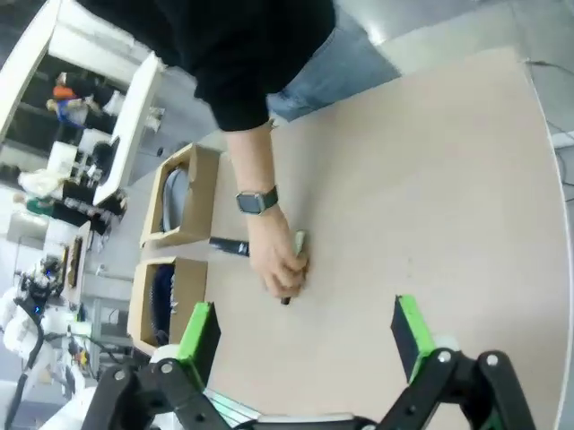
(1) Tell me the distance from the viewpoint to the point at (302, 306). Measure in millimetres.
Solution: 533
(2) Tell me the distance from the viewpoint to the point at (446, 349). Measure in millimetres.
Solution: 95
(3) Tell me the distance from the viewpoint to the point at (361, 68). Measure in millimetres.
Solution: 611
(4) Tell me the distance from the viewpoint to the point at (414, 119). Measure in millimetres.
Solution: 465
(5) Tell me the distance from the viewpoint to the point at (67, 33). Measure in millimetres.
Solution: 3758
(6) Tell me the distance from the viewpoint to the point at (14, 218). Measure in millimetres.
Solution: 4516
